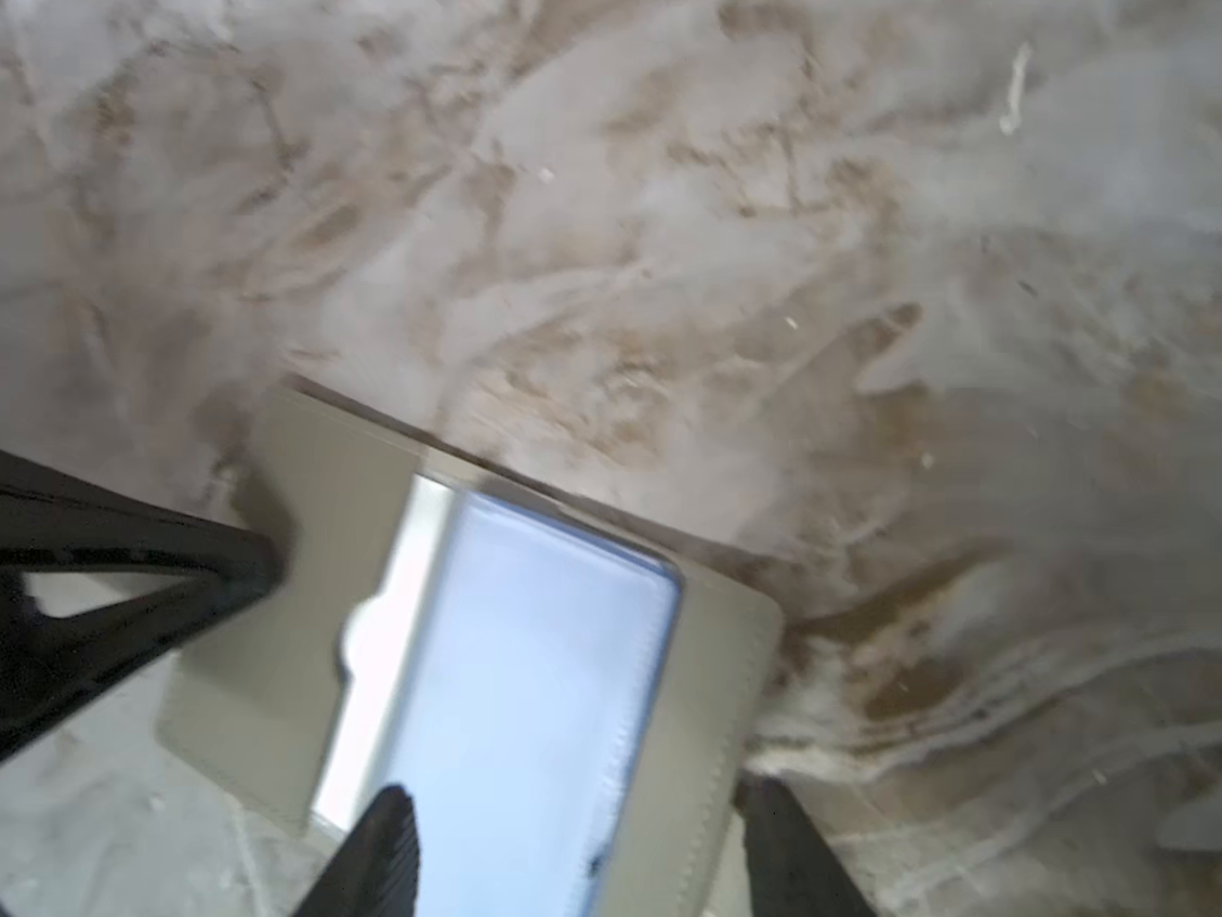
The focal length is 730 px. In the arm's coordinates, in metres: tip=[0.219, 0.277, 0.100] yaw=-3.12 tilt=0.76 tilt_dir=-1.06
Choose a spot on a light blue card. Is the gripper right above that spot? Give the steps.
Light blue card: at (525, 719)
Where the gripper would land: (703, 719)
Gap right in the image ≈ -0.041 m
Gap up in the image ≈ -0.002 m
Image right, in the arm's axes = (cos(yaw), sin(yaw)) = (cos(-3.12), sin(-3.12)) = (-1.000, -0.022)
Image up, in the arm's axes = (-sin(yaw), cos(yaw)) = (0.022, -1.000)
Move = gap right · image right + gap up · image up = -0.041 · (-1.000, -0.022) + (-0.002) · (0.022, -1.000) = (0.041, 0.003) m
Target = tip + move = (0.219, 0.277) + (0.041, 0.003) = (0.260, 0.280) m
Distance to move = √(0.041² + 0.003²) = 0.041 m
Lined up (within 0.02 m)? 0.041 ≥ 0.02, so no
